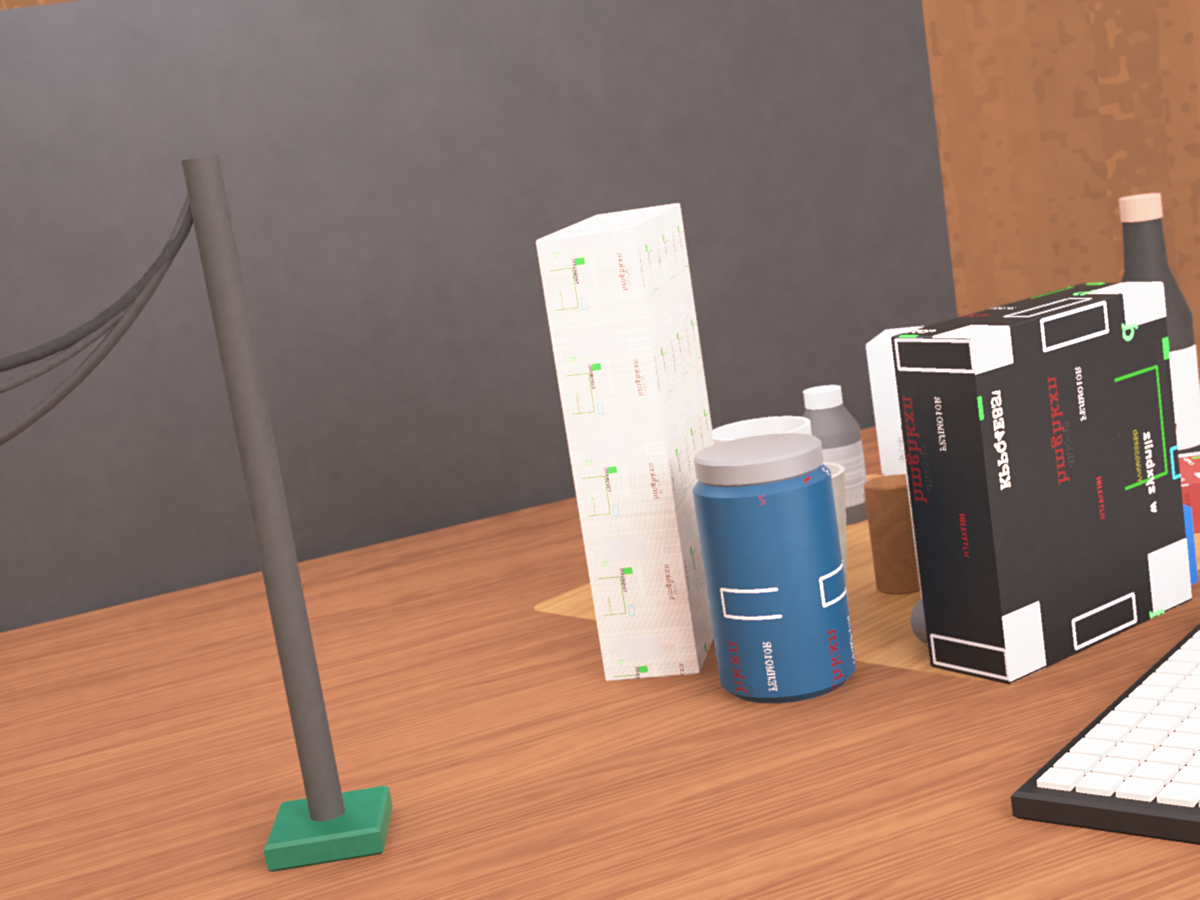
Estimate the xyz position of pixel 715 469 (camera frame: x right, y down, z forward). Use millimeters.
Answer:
(66, 11, 983)

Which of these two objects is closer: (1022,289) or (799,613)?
(799,613)

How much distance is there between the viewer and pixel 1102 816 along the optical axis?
2.531 ft

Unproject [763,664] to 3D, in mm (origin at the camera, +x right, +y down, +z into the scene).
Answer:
(95, 125, 993)

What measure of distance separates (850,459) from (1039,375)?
410 mm

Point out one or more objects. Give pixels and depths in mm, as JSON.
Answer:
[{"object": "box", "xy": [634, 431], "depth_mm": 1050}, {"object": "jar", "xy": [773, 568], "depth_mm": 979}]

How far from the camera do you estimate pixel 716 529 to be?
3.248ft

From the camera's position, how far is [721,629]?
1009 millimetres

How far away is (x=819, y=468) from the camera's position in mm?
996

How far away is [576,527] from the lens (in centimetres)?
152.2

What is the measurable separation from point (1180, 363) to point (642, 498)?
47.6cm

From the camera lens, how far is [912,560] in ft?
3.838

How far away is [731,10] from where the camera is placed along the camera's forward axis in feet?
5.458

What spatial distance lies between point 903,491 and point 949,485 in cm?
18.6

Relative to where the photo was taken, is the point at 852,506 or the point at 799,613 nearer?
the point at 799,613

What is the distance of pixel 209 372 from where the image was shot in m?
1.519

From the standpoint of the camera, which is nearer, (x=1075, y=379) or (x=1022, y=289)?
(x=1075, y=379)

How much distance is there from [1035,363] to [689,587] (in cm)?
25.7
